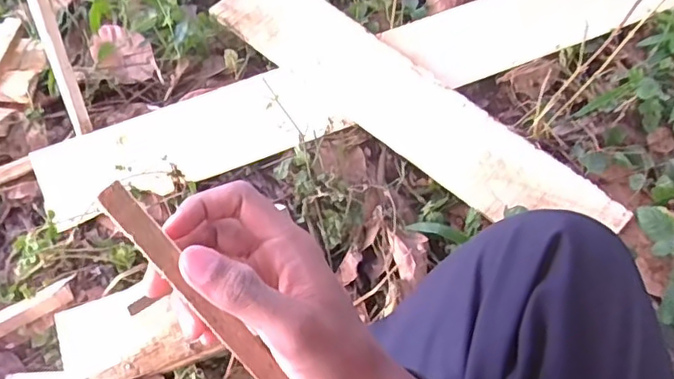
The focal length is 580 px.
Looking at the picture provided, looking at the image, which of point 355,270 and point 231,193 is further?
point 355,270

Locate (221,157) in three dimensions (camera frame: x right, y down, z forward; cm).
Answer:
(-14.5, -3.9, 71.5)

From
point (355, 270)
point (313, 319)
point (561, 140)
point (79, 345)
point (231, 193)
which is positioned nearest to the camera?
point (313, 319)

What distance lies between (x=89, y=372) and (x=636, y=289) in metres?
0.507

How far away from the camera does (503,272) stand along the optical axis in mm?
438

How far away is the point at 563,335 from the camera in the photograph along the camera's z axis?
403mm

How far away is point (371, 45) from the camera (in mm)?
774

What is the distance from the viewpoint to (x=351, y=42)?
0.774 meters

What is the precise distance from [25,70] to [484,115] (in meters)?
0.626

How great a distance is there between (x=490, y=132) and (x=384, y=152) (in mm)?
133

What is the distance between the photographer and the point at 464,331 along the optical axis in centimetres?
45.0

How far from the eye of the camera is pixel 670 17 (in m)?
0.793

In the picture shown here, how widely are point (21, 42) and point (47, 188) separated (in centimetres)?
24.9

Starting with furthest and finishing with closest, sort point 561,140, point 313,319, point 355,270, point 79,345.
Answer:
point 561,140 > point 355,270 > point 79,345 > point 313,319

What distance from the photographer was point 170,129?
2.348ft

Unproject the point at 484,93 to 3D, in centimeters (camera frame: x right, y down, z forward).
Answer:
(20.1, -13.1, 80.7)

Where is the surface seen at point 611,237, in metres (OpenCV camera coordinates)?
(0.207, 0.037, 0.444)

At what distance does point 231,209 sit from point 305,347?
8.0 centimetres

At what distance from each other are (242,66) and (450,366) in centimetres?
50.1

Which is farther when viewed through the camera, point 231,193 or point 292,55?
point 292,55

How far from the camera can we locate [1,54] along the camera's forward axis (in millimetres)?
804

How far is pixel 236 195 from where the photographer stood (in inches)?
11.28
